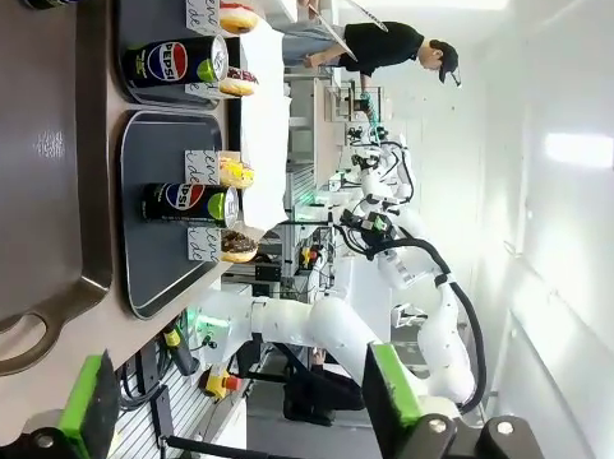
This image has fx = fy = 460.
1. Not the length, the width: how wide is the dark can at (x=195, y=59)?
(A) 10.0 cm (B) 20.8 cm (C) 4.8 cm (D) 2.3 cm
C
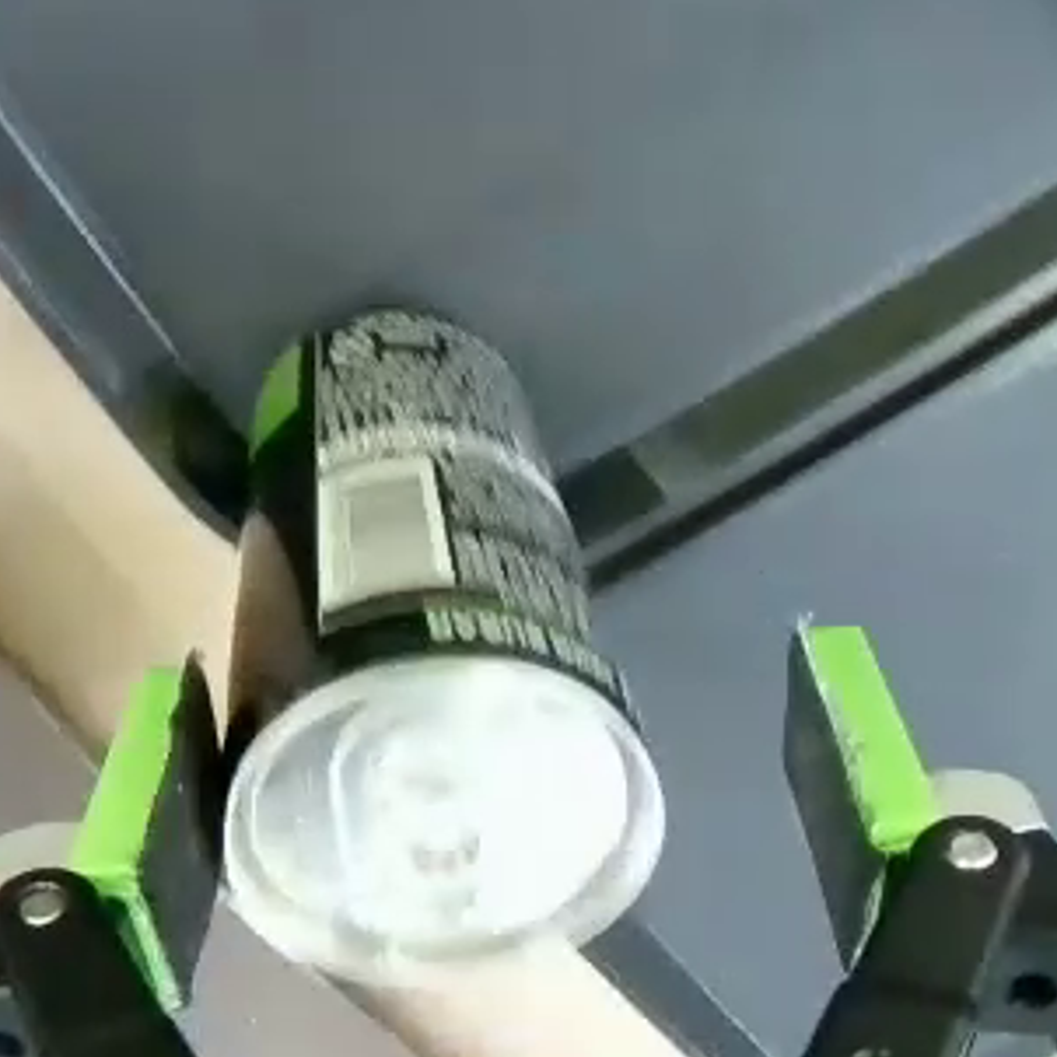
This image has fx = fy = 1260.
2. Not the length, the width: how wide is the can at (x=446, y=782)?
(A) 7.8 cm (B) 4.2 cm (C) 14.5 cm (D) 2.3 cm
B
